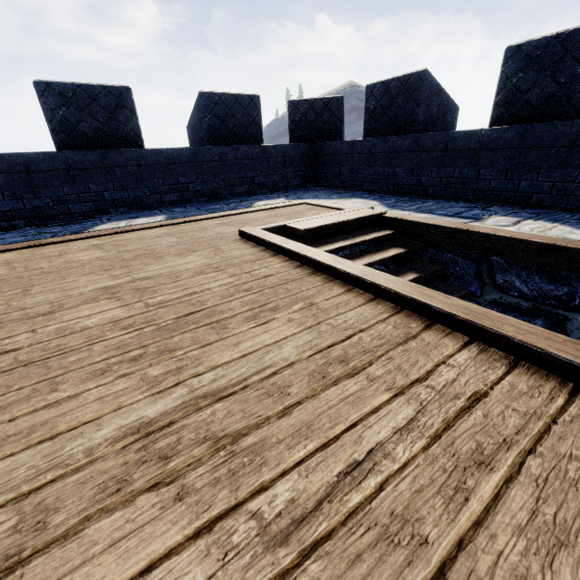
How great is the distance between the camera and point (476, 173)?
4391 millimetres

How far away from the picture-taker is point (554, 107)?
12.1 ft

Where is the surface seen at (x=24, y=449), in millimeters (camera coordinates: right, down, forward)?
(-870, 520, 948)

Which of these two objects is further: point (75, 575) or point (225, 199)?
point (225, 199)

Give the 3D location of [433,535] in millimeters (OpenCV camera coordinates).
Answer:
(341, 582, 688)

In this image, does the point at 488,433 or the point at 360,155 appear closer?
the point at 488,433

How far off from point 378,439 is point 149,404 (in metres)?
0.83

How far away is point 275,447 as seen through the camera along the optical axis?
91 cm

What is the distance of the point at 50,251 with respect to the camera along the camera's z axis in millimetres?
3111

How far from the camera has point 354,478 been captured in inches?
32.0

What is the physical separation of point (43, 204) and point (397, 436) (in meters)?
6.00

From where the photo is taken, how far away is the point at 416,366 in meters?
1.22

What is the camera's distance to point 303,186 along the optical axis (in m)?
7.33

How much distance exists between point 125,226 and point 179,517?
4.24 meters

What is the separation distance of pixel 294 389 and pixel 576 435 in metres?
0.90

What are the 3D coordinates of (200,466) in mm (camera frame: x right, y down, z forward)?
(-267, 527, 868)

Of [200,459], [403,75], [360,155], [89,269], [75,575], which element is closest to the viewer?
[75,575]

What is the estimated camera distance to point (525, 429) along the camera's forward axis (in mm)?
930

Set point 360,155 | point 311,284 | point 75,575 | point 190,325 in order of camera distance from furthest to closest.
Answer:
point 360,155 → point 311,284 → point 190,325 → point 75,575

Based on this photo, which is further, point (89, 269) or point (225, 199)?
point (225, 199)

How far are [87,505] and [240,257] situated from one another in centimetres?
203

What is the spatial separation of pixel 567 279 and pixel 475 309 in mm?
2107

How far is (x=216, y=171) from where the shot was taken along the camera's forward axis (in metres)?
6.01
